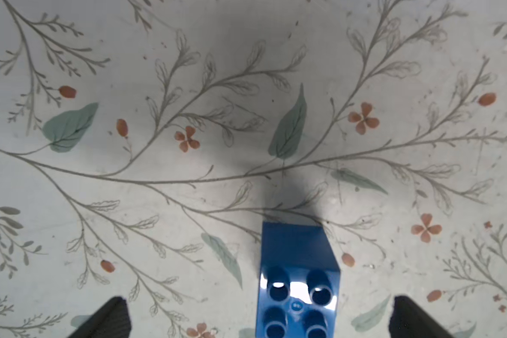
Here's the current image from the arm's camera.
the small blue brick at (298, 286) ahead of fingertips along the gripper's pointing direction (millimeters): 16
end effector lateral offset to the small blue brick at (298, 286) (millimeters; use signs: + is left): -16
